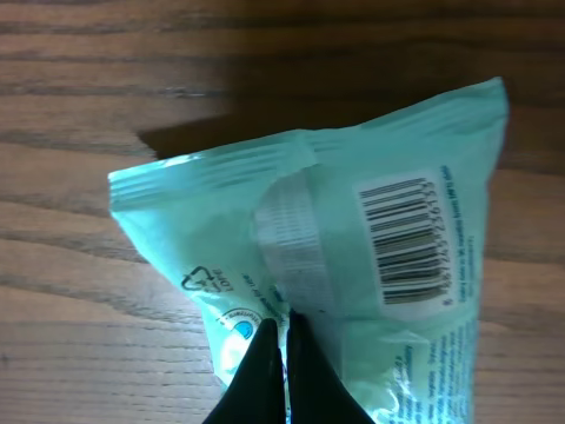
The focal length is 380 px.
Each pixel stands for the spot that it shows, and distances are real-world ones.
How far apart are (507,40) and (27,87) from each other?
0.113 m

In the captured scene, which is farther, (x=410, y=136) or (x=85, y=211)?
(x=85, y=211)

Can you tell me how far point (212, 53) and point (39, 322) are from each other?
0.102 m

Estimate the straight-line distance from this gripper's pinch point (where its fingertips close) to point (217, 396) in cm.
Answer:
4.9

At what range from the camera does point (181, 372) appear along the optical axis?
0.126 metres

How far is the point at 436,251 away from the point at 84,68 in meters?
0.094

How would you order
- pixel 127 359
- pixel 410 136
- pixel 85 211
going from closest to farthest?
1. pixel 410 136
2. pixel 85 211
3. pixel 127 359

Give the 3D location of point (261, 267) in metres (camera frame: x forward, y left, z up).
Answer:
(0.093, 0.005, -0.014)

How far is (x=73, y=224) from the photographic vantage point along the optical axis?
0.107 meters

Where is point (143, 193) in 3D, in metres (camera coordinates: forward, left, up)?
(0.087, 0.032, 0.004)

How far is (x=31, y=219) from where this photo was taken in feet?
0.351

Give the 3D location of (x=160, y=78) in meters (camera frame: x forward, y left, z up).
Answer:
(0.090, 0.029, 0.032)

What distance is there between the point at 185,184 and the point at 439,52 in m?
0.064

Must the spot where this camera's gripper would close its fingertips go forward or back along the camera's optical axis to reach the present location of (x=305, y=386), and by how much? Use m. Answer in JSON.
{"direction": "back", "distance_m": 0.033}

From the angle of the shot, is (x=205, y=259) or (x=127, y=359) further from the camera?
(x=127, y=359)

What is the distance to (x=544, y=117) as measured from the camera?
0.292ft

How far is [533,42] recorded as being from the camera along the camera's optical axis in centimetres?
8.3

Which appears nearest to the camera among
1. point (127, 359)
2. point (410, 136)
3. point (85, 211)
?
point (410, 136)

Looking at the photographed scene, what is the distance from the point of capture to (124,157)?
0.322 ft

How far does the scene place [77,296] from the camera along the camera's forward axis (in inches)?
4.59

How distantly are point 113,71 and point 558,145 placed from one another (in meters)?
0.107

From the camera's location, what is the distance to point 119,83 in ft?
0.298

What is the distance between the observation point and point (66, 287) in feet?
0.380

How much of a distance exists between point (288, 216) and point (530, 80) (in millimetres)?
62

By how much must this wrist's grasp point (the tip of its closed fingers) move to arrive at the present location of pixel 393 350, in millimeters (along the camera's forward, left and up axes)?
(2, -30, 0)

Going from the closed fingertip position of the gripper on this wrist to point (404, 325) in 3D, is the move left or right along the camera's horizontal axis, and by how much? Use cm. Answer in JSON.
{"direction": "right", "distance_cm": 3.3}
